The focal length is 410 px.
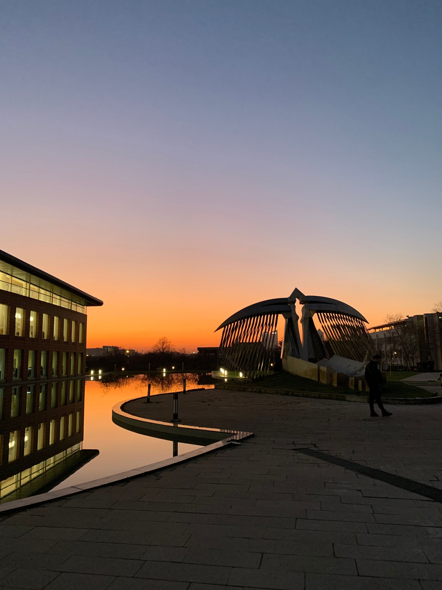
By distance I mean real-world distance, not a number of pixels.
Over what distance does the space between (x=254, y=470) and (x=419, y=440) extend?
366 centimetres

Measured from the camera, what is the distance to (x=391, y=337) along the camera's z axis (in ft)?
222

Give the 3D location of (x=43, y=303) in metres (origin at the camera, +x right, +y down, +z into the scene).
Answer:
(-12.99, 0.66, 29.72)

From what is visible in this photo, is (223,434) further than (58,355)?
No

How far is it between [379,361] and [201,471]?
25.0ft

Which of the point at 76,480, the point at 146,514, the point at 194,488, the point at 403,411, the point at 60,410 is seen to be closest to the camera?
the point at 146,514

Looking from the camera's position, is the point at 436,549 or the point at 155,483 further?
the point at 155,483

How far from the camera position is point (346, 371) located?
901 inches

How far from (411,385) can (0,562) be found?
19.0m

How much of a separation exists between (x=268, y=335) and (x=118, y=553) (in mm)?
24664

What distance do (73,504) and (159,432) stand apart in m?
5.97

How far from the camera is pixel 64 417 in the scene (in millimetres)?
14477

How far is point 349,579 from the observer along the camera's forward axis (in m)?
2.54

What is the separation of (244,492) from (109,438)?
668 cm

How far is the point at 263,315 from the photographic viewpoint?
91.7 feet

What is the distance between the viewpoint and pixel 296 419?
1041 cm

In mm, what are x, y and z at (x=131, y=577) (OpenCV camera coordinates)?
(-569, 1795, 2586)

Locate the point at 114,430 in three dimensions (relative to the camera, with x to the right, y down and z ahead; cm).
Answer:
(-295, 373, 1122)

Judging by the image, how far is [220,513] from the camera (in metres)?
3.74

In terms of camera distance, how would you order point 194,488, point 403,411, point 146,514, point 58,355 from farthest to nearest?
point 58,355
point 403,411
point 194,488
point 146,514

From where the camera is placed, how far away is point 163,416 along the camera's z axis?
11.7 m

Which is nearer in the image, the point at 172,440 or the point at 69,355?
the point at 172,440

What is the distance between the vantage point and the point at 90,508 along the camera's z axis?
12.9 feet
